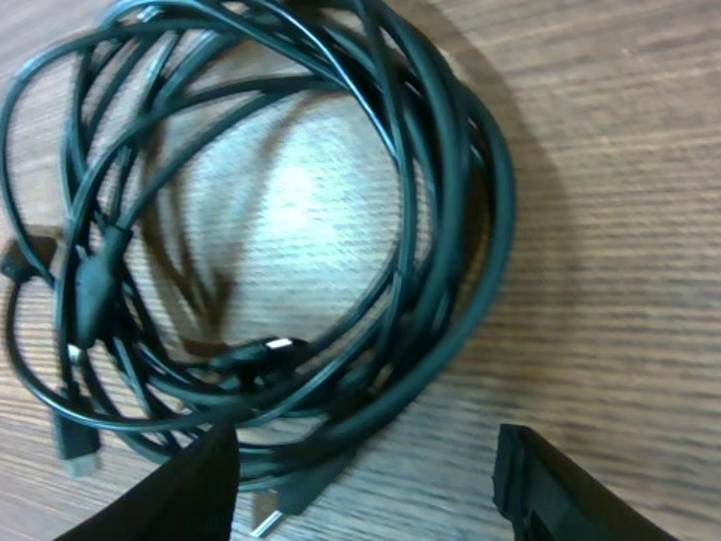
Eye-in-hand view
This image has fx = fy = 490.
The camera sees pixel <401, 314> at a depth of 11 centimeters.
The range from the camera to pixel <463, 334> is 10 centimeters.
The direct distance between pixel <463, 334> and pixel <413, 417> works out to 3 centimeters.
